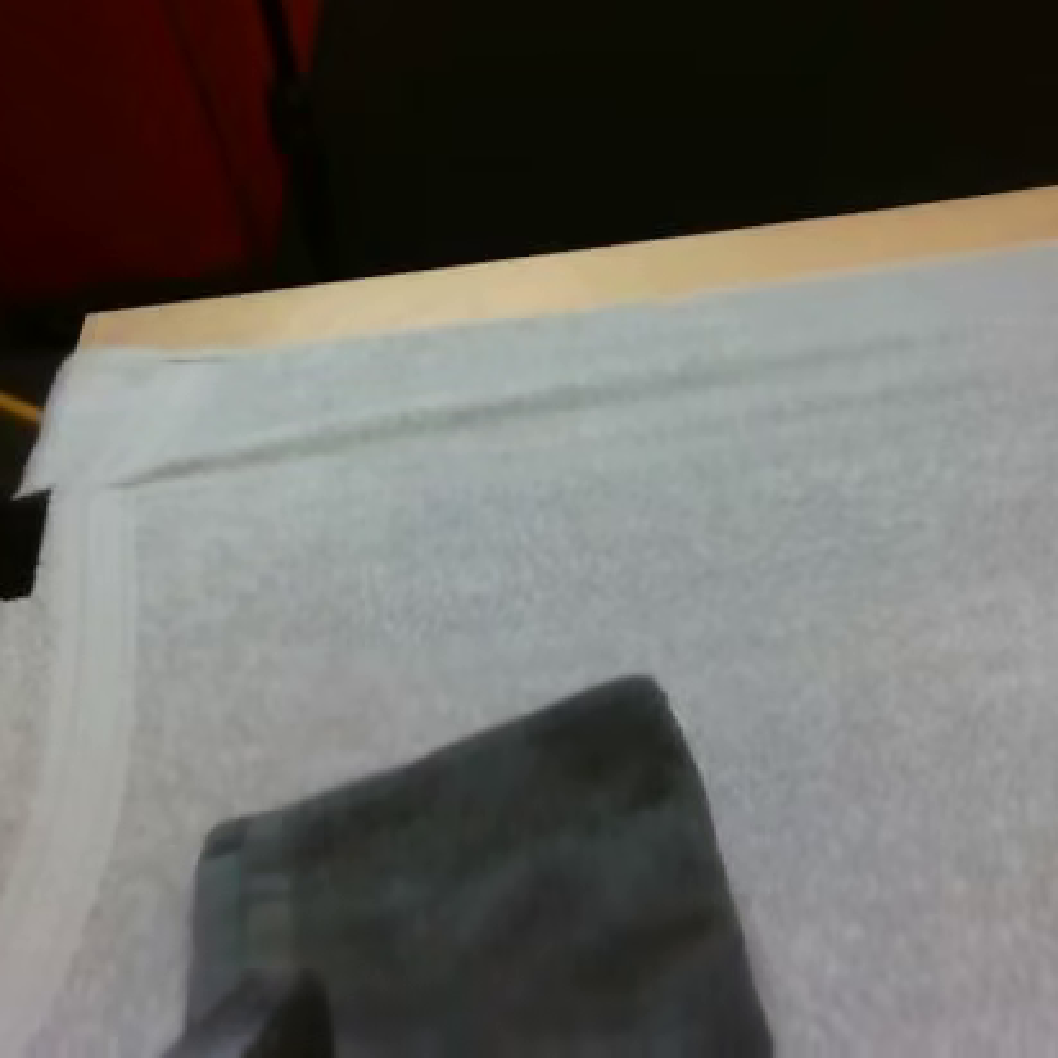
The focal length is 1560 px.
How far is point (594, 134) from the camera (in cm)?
118.6
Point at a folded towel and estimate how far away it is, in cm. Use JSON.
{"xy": [486, 894], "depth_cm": 42.6}
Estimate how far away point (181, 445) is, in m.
0.623
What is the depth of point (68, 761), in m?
0.502
